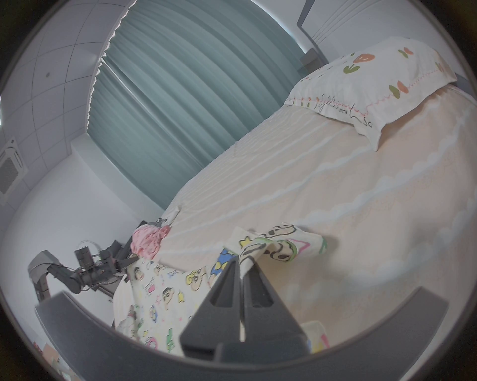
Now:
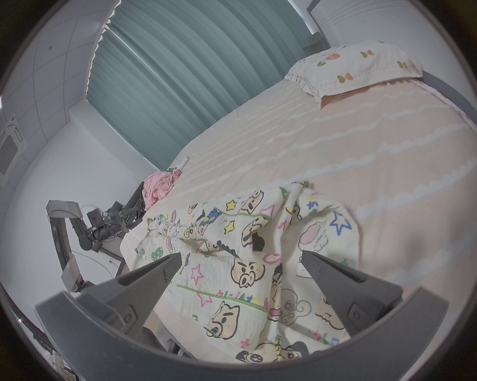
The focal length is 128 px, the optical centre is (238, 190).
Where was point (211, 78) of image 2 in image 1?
[206, 113]
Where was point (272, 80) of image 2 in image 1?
[270, 109]
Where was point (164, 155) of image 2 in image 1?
[166, 193]
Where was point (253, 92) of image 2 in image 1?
[251, 125]
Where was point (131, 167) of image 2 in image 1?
[131, 206]
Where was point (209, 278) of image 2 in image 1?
out of view
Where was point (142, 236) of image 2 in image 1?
[126, 307]
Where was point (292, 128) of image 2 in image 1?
[335, 202]
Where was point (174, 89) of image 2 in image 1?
[169, 127]
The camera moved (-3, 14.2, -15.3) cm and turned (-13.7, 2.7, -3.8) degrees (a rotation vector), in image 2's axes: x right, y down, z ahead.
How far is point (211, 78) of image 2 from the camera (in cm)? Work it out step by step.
In image 1: (206, 113)
Lens distortion: too large to triangulate
Depth ≈ 112.4 cm
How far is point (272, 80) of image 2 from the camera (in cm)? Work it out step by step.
In image 1: (270, 109)
Lens distortion: too large to triangulate
Depth ≈ 106.5 cm
